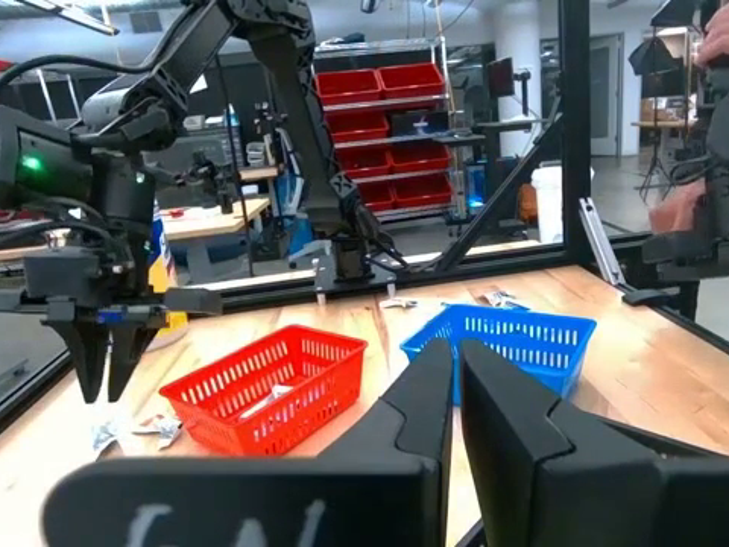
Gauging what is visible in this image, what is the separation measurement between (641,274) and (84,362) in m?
0.723

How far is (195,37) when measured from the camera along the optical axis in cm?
50.2

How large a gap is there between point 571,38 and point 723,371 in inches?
20.26

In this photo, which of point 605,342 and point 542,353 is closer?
point 542,353

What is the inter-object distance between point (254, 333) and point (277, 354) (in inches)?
7.57

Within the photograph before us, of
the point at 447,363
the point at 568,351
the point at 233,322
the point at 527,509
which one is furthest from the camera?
the point at 233,322

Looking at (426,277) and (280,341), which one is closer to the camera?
(280,341)

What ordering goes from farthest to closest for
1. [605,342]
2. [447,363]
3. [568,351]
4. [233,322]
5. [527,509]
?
[233,322], [605,342], [568,351], [447,363], [527,509]

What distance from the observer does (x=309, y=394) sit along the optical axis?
16.26 inches

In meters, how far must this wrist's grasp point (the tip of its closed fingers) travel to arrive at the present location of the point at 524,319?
0.388

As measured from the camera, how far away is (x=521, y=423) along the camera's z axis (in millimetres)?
66

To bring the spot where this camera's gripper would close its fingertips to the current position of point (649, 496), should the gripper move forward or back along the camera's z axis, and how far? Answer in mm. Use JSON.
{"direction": "back", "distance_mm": 73}

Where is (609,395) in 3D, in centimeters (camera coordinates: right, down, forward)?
(22.0, 11.0, 41.9)

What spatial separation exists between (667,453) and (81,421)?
1.751 feet

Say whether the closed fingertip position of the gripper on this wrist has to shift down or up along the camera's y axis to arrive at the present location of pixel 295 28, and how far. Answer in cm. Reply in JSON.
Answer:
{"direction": "up", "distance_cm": 31.6}

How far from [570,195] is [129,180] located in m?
0.619

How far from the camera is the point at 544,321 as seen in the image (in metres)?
0.459

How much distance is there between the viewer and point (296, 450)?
1.337 ft

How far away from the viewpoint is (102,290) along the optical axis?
1.344ft

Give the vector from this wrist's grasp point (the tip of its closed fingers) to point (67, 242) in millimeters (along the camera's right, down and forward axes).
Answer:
(-243, -43, 283)

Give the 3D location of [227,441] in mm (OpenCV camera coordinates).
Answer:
(-105, 129, 387)

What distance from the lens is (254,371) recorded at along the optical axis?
1.618ft

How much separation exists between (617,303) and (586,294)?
0.161ft

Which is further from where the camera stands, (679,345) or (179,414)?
(679,345)

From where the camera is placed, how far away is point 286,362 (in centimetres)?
51.7

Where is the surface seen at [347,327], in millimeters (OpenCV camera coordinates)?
(-22, 72, 662)

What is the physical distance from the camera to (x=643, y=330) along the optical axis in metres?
0.530
